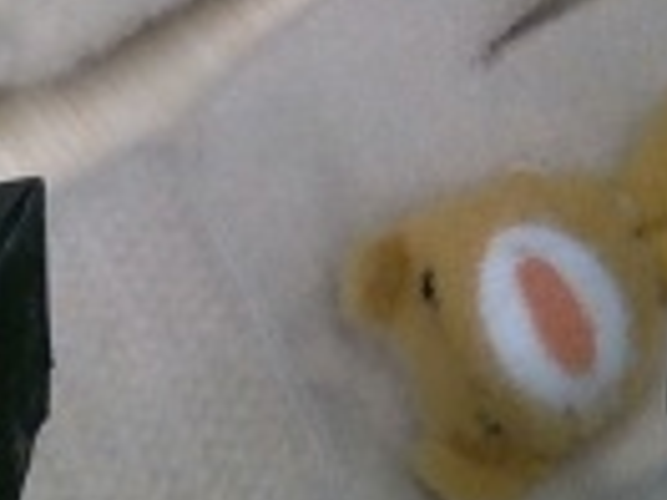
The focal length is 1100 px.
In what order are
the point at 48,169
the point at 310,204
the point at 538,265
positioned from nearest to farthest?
the point at 538,265, the point at 310,204, the point at 48,169

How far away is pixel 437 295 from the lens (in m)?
0.16

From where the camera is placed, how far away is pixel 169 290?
0.17 m

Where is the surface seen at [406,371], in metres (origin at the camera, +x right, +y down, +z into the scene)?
(0.010, 0.017, 0.163)

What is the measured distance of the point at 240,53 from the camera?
7.56 inches

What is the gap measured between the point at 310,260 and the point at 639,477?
0.06 metres

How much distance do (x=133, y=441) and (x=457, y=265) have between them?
0.05 metres

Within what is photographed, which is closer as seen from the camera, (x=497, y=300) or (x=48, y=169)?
(x=497, y=300)

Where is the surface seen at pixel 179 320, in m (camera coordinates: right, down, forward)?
(-0.024, 0.011, 0.168)

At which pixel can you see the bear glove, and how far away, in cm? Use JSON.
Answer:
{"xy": [452, 305], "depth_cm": 15.4}

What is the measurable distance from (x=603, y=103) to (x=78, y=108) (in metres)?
0.09

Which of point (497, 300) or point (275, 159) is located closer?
point (497, 300)

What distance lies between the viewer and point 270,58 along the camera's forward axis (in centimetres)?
18.2

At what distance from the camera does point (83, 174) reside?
0.585 ft

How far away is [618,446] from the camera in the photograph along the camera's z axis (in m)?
0.16

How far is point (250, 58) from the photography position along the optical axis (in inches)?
7.22

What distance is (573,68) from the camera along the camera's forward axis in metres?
0.18

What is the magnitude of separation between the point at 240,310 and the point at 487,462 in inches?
1.67
